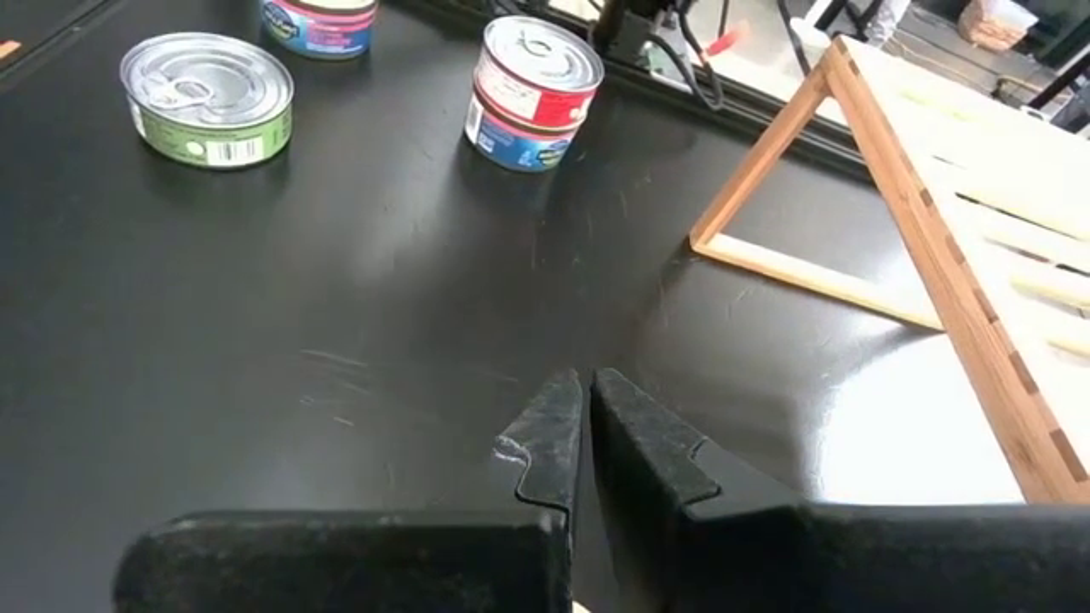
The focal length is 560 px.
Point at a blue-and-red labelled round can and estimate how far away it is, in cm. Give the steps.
Location: (319, 26)
Edge pixels: (266, 29), (370, 29)
Size in the image = 370 - 266 = 104 px
Actual size: about 7.4 cm
Distance from the camera = focal length * actual size / size in the image = 560 * 7.4 / 104 = 39.8 cm
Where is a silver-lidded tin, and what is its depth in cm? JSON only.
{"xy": [210, 87], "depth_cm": 31.5}
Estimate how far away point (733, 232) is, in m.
0.457
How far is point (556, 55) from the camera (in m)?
0.381
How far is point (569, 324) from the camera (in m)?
0.341
